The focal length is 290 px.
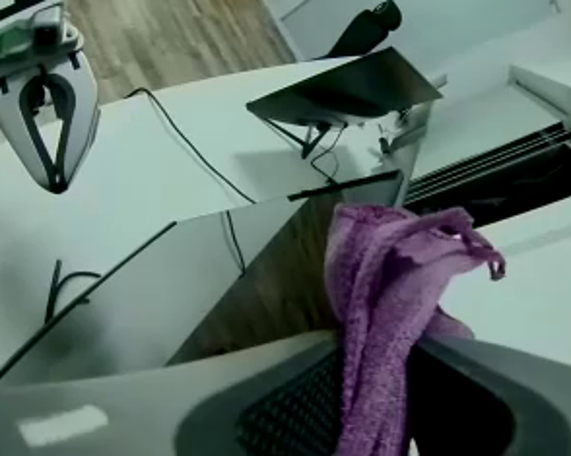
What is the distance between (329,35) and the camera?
2468 millimetres

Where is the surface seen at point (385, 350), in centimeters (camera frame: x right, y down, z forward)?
(3.0, 4.0, 8.8)

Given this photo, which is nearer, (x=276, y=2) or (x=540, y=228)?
(x=540, y=228)

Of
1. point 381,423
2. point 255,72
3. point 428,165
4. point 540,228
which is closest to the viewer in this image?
point 381,423

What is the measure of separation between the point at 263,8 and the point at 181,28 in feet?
4.201

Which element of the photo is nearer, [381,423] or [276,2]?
[381,423]

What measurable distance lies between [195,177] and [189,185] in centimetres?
2.6

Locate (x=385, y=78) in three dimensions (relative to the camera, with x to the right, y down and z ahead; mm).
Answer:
(210, -334, 577)

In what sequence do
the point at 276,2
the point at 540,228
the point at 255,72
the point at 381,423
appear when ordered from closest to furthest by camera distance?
1. the point at 381,423
2. the point at 540,228
3. the point at 255,72
4. the point at 276,2

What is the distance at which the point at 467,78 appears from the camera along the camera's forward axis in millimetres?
2078

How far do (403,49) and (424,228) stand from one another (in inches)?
111.60

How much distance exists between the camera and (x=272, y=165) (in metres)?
0.862

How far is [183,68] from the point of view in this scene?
1698mm

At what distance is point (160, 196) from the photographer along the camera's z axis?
0.594 metres

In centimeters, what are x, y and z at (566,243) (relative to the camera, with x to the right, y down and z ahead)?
(55.9, 5.4, 43.0)

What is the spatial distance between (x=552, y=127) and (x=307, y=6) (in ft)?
8.077

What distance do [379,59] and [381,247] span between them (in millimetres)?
505

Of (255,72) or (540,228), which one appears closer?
(540,228)

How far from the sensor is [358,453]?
0.082 metres

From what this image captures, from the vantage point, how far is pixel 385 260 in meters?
0.099

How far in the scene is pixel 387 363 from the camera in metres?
0.086

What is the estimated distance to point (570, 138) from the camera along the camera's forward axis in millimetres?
882

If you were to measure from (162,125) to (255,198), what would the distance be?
0.284 meters
